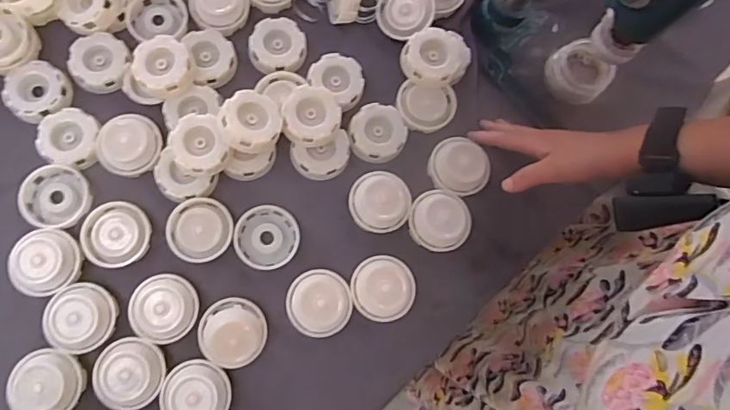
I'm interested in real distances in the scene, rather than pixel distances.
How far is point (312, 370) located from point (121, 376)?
0.188 meters

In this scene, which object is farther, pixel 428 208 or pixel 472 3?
pixel 472 3

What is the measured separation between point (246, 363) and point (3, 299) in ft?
0.902

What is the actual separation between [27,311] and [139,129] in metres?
0.227

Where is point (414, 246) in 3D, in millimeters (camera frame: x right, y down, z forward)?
(51, 44, 533)

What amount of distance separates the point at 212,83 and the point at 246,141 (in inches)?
4.19

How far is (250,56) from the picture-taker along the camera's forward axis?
0.551m

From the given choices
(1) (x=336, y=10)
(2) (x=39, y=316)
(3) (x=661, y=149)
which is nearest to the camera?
(3) (x=661, y=149)

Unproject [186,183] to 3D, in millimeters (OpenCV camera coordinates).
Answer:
(-193, -24, 508)

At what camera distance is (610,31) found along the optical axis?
484 millimetres

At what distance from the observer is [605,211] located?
736 millimetres

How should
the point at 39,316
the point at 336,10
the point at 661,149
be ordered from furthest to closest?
the point at 336,10 → the point at 39,316 → the point at 661,149

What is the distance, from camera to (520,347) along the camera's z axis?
0.653 m

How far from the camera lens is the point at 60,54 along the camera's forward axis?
0.541 metres

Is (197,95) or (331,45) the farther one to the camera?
(331,45)

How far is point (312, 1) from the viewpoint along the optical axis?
0.575 metres

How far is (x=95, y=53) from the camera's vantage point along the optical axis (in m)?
0.524

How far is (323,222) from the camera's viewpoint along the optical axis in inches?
21.32

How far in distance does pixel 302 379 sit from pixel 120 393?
0.178 metres

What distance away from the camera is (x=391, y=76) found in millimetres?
605

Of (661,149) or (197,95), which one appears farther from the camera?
(197,95)

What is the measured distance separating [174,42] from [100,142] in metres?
0.135

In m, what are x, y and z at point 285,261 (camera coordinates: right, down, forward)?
(-0.087, 0.060, 0.517)
